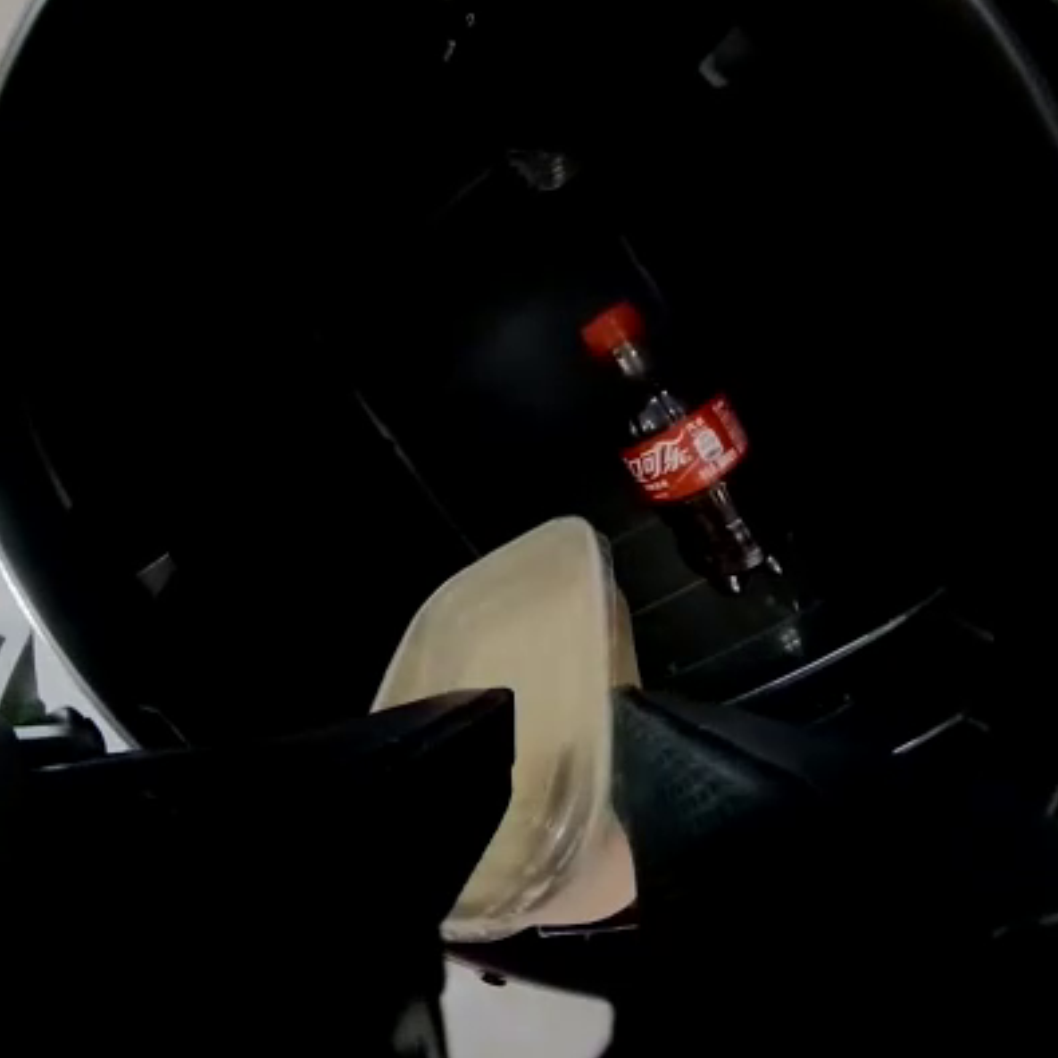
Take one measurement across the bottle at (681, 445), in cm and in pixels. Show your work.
Physical size ≈ 5.7 cm
Opposite edges: (630, 473), (736, 416)
Apparent size = √((736 - 630)² + (473 - 416)²) = 120 px
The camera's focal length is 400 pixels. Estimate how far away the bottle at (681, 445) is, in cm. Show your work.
Depth = focal length × physical size / apparent size = 400 × 5.7 / 120 = 19.0 cm
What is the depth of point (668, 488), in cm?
18.8
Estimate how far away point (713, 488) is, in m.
0.182
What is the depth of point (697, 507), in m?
0.189
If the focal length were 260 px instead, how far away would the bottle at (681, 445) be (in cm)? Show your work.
Depth = focal length × physical size / apparent size = 260 × 5.7 / 120 = 12.3 cm
